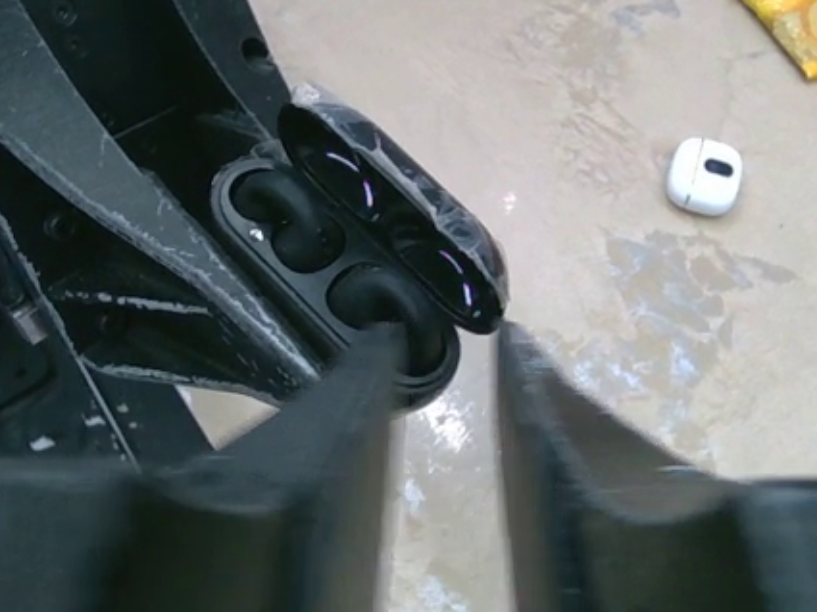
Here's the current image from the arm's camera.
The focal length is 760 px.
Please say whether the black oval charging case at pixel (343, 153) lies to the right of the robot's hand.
no
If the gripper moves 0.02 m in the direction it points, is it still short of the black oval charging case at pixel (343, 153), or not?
yes
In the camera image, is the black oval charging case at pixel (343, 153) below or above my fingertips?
above
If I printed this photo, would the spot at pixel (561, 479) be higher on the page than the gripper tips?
no
